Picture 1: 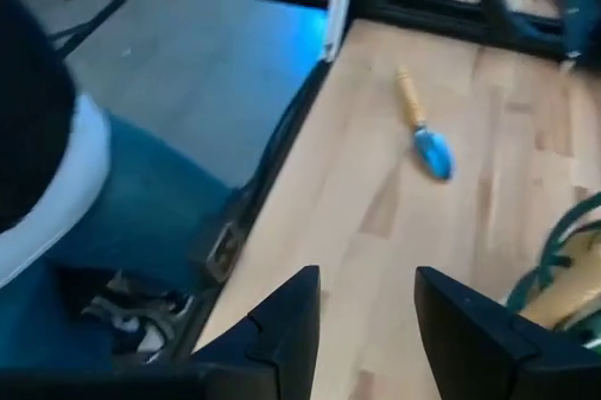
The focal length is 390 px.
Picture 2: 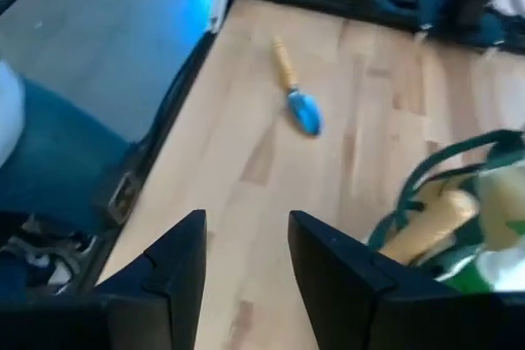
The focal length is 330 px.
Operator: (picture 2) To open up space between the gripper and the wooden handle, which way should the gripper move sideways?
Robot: left
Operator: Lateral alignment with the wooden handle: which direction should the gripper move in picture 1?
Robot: right
